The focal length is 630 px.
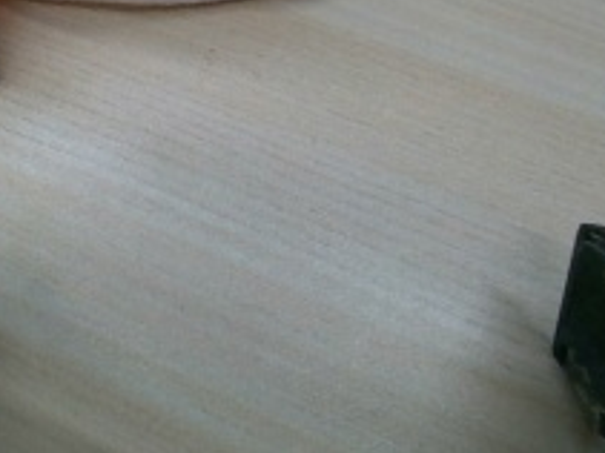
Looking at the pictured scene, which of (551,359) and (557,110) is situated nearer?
(551,359)

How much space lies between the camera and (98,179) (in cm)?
10.7

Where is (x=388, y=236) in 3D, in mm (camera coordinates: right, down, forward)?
(14, 2, 111)

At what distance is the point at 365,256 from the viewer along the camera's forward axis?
0.357 feet

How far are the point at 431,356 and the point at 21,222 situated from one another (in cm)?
7.1

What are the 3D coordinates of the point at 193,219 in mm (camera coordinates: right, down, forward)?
(-19, -1, 106)

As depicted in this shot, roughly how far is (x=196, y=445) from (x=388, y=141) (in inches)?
2.49

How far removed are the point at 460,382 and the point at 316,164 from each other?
43 mm

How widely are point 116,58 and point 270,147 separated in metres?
0.036

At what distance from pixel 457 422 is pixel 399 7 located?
8.3cm

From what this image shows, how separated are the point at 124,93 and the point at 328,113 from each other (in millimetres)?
39

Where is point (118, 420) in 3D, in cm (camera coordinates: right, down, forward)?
(-2.8, 2.9, 9.1)

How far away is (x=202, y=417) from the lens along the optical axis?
0.307ft

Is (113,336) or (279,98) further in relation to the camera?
(279,98)

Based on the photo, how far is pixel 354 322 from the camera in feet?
0.340

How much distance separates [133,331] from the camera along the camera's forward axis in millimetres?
97

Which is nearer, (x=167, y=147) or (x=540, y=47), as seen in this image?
(x=167, y=147)

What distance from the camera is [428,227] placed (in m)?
0.113

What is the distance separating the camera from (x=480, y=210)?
116 millimetres

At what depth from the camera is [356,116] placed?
12.0cm

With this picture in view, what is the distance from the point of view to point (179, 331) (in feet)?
0.322
